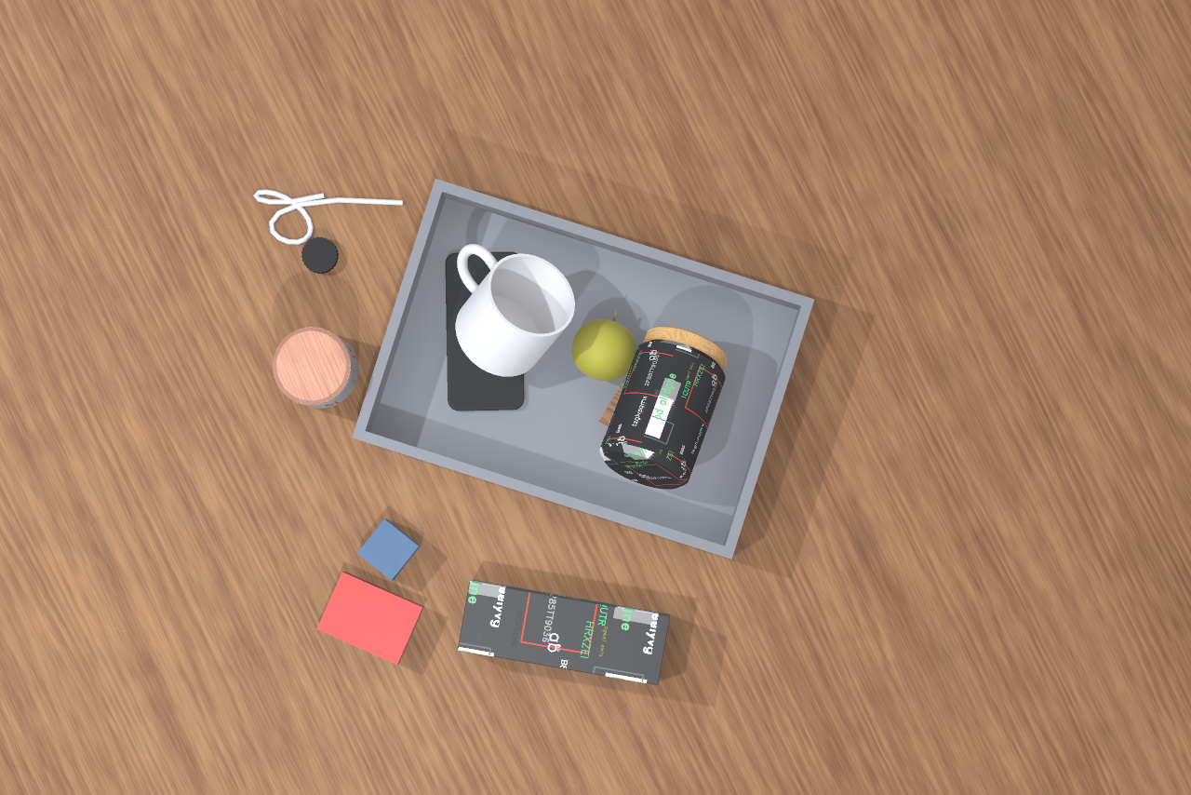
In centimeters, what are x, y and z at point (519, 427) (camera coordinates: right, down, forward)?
(-7.4, 2.9, 358.8)

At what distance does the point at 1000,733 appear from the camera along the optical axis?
11.737ft

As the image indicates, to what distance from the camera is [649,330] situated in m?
3.532

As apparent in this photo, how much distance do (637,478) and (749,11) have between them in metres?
0.473

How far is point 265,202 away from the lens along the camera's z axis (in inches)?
141.53

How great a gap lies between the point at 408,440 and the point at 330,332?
0.159 meters

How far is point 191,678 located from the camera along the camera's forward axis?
3585mm

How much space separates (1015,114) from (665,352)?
16.80 inches

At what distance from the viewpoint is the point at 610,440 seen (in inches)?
136.99

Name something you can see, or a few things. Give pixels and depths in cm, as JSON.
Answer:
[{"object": "jar", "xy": [664, 408], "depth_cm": 347.4}]

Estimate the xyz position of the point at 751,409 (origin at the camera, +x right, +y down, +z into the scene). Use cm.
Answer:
(15.2, 1.1, 358.6)

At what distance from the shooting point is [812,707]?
11.744ft

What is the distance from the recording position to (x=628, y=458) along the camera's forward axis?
11.418ft

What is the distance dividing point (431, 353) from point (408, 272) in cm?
10.5

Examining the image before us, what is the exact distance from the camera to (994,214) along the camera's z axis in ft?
11.789
